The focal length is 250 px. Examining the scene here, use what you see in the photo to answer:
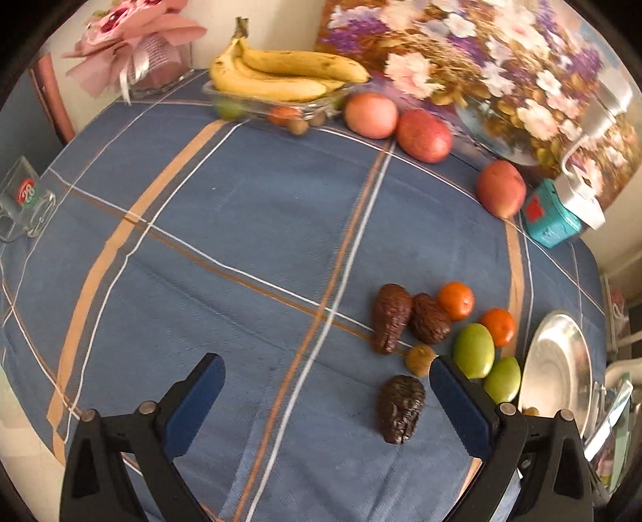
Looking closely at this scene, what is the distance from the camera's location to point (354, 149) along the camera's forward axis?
271 millimetres

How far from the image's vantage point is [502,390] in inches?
6.45

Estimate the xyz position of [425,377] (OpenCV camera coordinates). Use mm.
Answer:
(88, 83, 189)

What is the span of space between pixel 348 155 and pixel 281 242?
0.14m

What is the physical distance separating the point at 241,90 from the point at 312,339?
290mm

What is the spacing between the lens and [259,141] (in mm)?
257

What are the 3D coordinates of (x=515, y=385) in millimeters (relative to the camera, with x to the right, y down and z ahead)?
(177, 96, 163)

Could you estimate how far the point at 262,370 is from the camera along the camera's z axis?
17.3 cm

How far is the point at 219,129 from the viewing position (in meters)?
0.26

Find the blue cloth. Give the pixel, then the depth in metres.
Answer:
(257, 225), 0.215 metres

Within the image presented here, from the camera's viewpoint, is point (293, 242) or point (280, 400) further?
point (293, 242)

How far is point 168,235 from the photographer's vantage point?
0.20 metres

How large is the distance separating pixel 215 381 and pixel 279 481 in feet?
0.40

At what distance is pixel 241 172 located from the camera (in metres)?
0.24

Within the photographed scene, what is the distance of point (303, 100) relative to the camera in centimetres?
22.7

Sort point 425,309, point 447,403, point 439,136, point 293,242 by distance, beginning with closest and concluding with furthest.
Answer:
point 447,403 < point 425,309 < point 293,242 < point 439,136

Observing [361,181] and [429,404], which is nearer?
[429,404]

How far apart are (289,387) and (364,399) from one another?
0.193ft
